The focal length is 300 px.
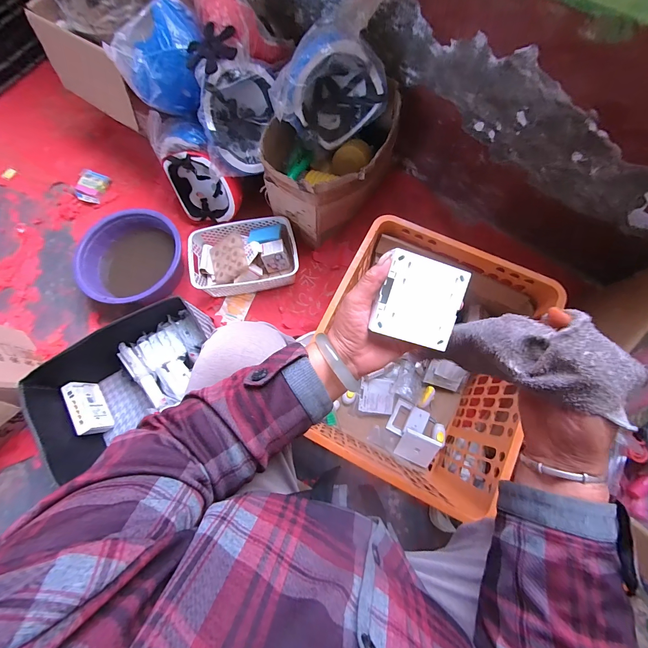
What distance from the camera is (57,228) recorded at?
3.171 ft

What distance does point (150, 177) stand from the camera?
1.01 m

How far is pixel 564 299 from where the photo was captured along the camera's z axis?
1.824 feet

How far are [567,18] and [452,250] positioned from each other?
39.8cm

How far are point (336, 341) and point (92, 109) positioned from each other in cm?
129.6

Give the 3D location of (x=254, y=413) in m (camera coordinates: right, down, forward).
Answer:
(-0.070, 0.089, 0.298)

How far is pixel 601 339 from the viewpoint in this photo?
0.24 m

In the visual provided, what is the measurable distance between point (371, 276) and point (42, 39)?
122.7 centimetres

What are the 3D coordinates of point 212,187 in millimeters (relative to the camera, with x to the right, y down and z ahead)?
(-356, -435, 943)

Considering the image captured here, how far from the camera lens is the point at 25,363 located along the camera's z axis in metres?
0.79

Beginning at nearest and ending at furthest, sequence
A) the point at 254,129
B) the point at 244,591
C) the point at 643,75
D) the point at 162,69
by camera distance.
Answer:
the point at 244,591 → the point at 643,75 → the point at 162,69 → the point at 254,129

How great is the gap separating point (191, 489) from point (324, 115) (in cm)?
86.0

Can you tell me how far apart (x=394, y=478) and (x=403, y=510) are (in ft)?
1.10

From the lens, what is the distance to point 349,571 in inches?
9.18

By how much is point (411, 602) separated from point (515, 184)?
97.2 centimetres

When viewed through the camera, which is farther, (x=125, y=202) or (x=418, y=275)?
(x=125, y=202)

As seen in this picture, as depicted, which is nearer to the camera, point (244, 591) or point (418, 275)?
point (244, 591)

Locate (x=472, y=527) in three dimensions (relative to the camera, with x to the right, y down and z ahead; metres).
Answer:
(0.214, 0.293, 0.428)

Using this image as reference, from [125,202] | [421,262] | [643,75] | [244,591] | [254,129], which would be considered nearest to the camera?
[244,591]

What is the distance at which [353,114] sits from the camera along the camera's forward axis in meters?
0.77

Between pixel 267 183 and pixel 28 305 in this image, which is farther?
pixel 28 305

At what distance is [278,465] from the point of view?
41.8 centimetres

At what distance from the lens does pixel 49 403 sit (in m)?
0.75
